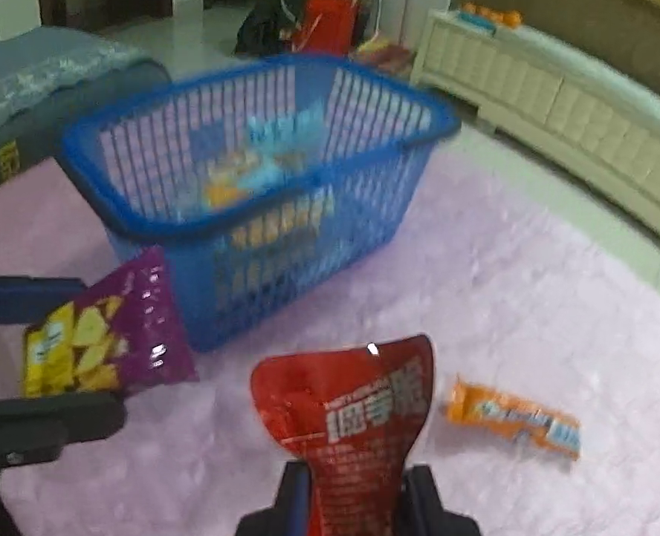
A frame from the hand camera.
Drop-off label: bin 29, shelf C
In this image, is the red foil pouch at pixel x=355, y=487 over 9.1 inches away from the camera? Answer yes or no.
No.
Is pixel x=87, y=247 or pixel x=33, y=161 the nearer one?
Pixel x=87, y=247.
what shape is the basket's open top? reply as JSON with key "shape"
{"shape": "rounded rectangle"}
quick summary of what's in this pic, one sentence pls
Black grippers hold a red packet and a purple packet over a pale pink surface, with a blue plastic basket and an orange-wrapped item nearby.
How far back from the lens is pixel x=218, y=24?
About 90.1 inches.
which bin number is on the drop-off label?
The label says bin 29.
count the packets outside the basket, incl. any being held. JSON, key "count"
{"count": 3}
